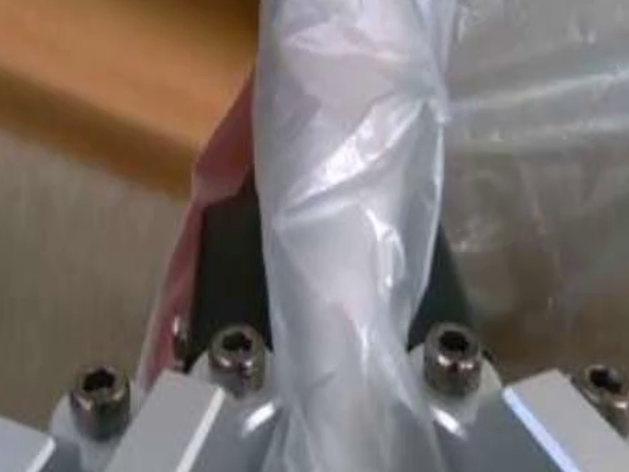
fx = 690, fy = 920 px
Estimate the camera's range to the spot at pixel x=103, y=97.
A. 39.4 centimeters
B. 22.3 centimeters
C. 69.6 centimeters
A
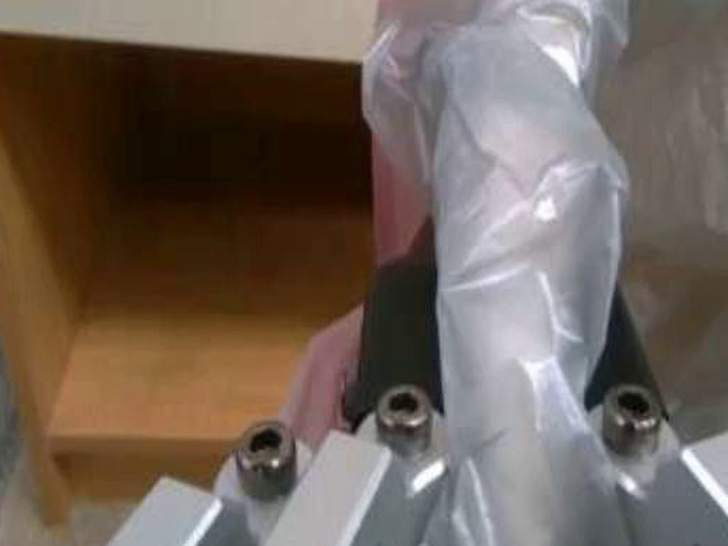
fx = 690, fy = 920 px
Estimate the camera's range to the spot at pixel x=274, y=7.
A. 30.8 centimeters
B. 49.8 centimeters
A
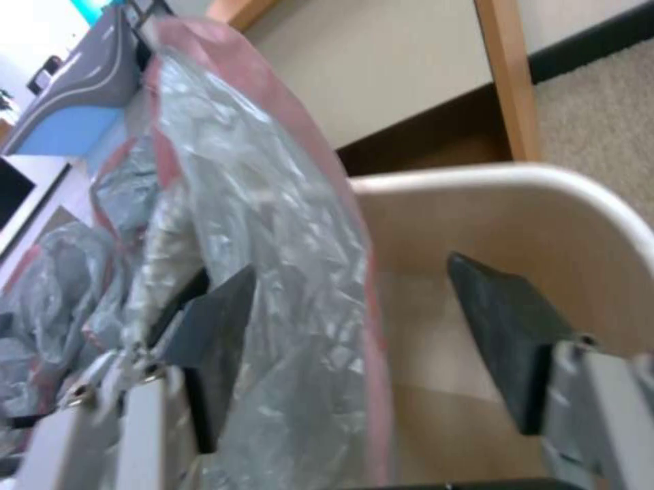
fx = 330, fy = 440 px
Estimate the camera's range to the spot at pixel x=82, y=252.
A. 48.9 centimeters
B. 86.8 centimeters
B
